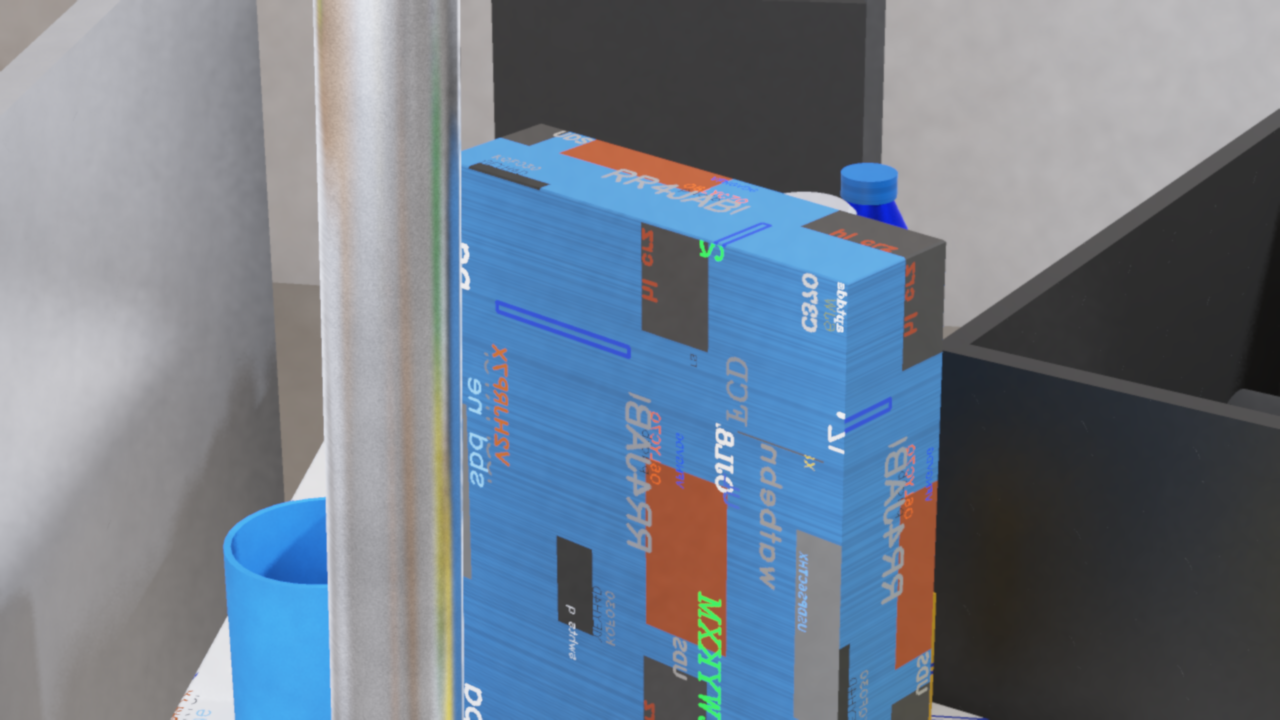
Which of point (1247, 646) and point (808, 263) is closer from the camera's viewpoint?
point (808, 263)

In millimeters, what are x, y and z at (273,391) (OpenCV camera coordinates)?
(-214, 18, 1754)

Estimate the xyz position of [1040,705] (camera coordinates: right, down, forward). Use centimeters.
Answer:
(17.4, 15.0, 130.8)

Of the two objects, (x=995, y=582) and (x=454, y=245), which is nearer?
(x=454, y=245)

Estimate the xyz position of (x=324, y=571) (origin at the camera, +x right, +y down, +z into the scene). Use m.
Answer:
(-0.137, 0.092, 1.308)

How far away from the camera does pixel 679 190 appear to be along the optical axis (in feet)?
3.64

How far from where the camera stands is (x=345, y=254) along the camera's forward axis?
0.92 meters

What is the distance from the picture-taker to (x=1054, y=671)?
1297 millimetres

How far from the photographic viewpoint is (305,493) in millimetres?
1543

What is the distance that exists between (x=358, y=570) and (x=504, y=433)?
0.21 metres

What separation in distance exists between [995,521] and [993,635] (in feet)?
0.18

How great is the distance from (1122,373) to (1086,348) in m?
0.05

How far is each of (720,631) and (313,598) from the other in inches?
7.59

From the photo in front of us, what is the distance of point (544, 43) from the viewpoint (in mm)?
2557

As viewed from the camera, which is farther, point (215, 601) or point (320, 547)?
point (215, 601)

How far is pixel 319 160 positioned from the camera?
0.93 metres

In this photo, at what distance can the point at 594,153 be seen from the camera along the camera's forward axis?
114.9cm

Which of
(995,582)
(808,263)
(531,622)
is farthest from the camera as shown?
(995,582)

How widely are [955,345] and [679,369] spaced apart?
0.22m

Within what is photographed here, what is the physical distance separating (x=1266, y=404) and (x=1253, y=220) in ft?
0.36

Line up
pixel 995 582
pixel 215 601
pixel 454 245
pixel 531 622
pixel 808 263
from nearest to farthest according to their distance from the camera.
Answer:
pixel 454 245 → pixel 808 263 → pixel 531 622 → pixel 995 582 → pixel 215 601

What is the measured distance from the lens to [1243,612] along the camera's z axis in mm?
1235

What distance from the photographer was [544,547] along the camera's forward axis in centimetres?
117.1
